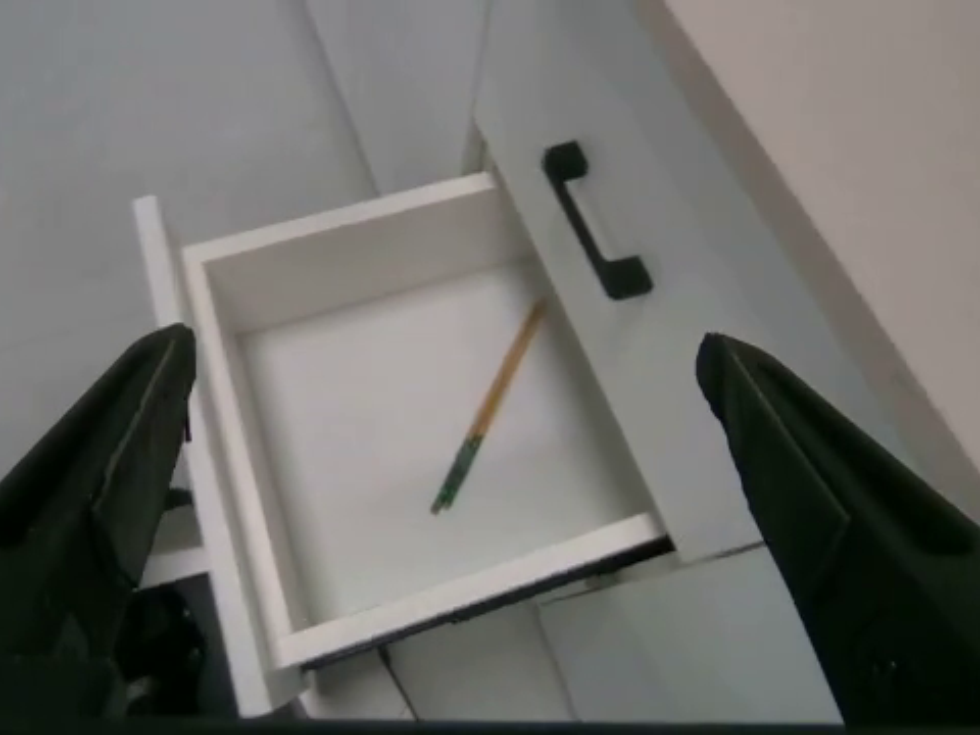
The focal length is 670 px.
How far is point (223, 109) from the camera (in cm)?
129.0
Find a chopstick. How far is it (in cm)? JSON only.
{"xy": [482, 419], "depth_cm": 64.5}
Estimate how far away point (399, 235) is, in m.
0.581
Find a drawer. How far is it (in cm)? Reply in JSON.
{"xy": [352, 307], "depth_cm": 66.0}
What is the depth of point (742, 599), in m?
0.335
